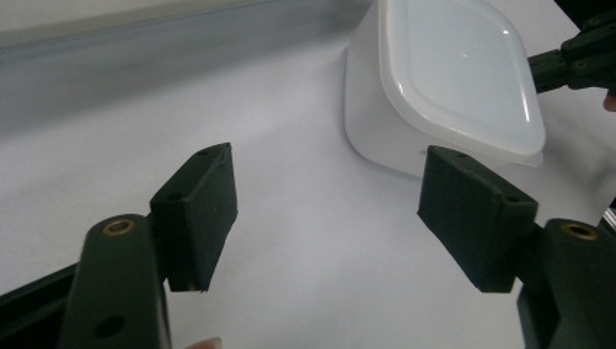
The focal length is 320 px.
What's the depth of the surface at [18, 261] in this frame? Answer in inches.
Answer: Approximately 5.0 in.
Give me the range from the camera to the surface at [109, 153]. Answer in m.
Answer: About 0.155 m from the camera.
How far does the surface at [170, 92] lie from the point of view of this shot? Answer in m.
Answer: 0.180 m or so.
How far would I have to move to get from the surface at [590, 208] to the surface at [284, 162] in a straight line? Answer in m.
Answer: Roughly 0.300 m in a straight line.
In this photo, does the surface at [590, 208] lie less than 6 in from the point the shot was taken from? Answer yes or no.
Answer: no
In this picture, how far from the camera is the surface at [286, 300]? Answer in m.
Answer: About 0.160 m.
